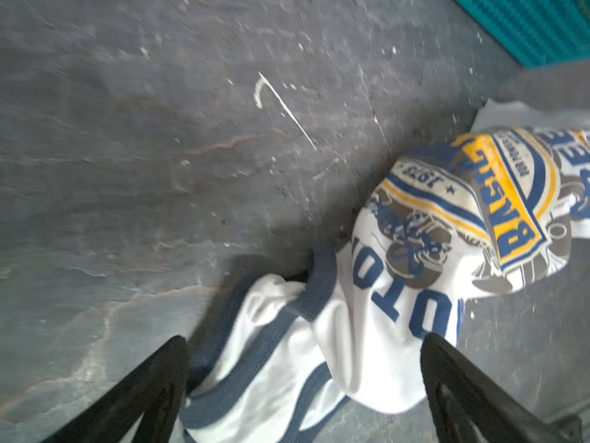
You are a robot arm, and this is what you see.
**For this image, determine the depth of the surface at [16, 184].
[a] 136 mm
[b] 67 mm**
[a] 136 mm

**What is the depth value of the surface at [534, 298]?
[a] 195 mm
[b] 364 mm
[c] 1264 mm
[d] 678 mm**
[b] 364 mm

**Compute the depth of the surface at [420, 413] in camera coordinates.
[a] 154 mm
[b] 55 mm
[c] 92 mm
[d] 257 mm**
[d] 257 mm

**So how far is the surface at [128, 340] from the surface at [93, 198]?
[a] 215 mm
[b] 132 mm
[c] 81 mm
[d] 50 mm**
[c] 81 mm

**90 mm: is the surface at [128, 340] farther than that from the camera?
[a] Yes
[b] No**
[a] Yes

